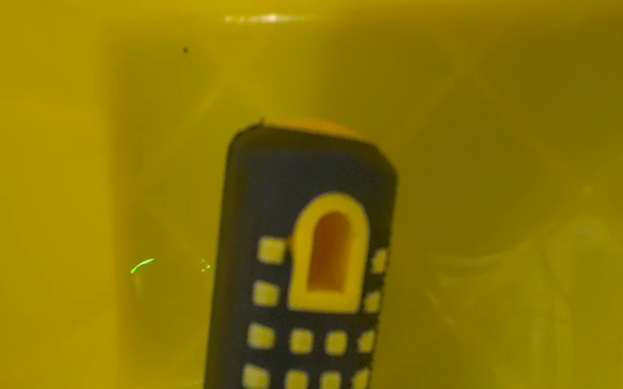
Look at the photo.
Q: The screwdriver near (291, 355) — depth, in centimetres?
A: 6.2 cm
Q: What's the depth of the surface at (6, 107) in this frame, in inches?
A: 3.4 in
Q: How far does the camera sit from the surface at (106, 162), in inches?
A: 4.7 in
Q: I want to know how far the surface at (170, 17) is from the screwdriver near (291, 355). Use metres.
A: 0.080 m
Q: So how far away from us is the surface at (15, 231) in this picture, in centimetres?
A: 9.0 cm
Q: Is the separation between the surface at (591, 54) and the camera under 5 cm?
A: No
